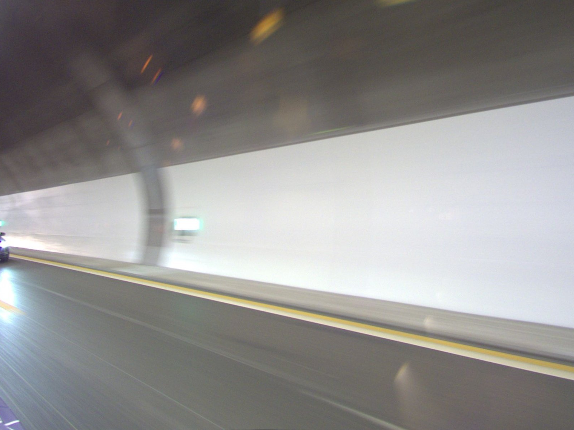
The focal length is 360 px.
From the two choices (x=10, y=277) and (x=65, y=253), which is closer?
(x=10, y=277)

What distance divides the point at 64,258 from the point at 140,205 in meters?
4.46

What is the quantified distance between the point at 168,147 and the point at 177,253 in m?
3.03

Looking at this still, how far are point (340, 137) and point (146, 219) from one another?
7611mm

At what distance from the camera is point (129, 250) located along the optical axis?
12.1 metres

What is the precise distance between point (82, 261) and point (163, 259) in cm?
392

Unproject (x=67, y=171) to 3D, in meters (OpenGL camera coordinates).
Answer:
(-9.28, 1.81, -14.61)

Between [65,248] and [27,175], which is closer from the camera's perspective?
[65,248]

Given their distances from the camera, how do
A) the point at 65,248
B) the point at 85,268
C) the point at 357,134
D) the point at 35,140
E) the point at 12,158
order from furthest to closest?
1. the point at 12,158
2. the point at 65,248
3. the point at 35,140
4. the point at 85,268
5. the point at 357,134

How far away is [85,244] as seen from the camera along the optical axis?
1433 cm

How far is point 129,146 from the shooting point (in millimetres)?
11143

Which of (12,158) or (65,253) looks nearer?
(65,253)

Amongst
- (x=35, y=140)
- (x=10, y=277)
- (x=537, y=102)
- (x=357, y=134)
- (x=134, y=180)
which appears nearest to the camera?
(x=537, y=102)

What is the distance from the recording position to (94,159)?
12837 mm

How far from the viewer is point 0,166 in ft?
61.6

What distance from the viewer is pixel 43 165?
15660 mm

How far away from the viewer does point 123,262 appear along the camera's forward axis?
12133 millimetres

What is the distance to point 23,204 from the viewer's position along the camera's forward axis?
1933cm

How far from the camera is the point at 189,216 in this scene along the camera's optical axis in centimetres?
1025

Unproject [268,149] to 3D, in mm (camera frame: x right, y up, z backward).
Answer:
(-439, 1437, -8096)

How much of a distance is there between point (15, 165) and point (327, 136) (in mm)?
17842

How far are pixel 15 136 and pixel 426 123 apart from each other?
56.2 feet

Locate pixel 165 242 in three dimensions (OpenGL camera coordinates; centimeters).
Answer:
(-383, -82, -1099)
